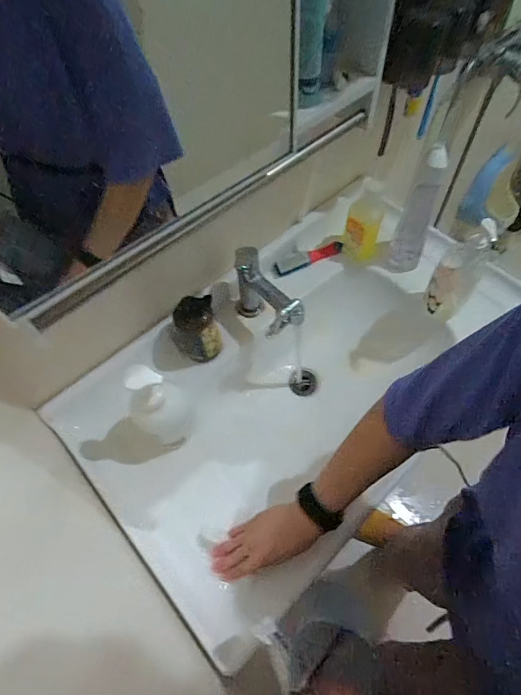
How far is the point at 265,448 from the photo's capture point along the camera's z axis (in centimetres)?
71.2

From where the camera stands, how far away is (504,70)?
91.3cm

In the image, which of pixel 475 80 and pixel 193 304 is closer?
pixel 193 304

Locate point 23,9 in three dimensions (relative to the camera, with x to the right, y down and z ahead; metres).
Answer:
(-0.357, -0.508, 0.586)

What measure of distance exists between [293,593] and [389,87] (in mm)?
755

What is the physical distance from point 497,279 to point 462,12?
1.390 feet

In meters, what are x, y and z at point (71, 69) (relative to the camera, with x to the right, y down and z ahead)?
(-0.319, -0.468, 0.657)

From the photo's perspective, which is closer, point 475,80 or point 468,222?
point 475,80

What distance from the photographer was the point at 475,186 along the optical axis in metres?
1.39

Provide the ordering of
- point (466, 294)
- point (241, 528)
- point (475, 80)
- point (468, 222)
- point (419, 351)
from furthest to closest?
point (468, 222) → point (475, 80) → point (419, 351) → point (466, 294) → point (241, 528)

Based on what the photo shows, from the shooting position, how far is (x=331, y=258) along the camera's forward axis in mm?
824

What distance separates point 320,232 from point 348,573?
61.8 cm

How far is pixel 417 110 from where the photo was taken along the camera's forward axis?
0.75 meters

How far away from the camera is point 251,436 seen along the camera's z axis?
2.358 ft

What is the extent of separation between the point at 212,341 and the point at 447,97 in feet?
2.59

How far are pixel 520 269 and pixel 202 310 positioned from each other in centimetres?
168.6

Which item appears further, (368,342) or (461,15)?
(368,342)

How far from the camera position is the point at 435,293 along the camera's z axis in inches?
27.40

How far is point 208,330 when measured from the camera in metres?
0.64

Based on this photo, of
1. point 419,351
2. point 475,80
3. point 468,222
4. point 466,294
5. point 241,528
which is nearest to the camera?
point 241,528

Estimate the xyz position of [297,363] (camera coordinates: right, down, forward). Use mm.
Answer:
(78, 34, 818)

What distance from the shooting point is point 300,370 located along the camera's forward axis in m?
0.82

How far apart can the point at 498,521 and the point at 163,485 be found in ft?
1.47
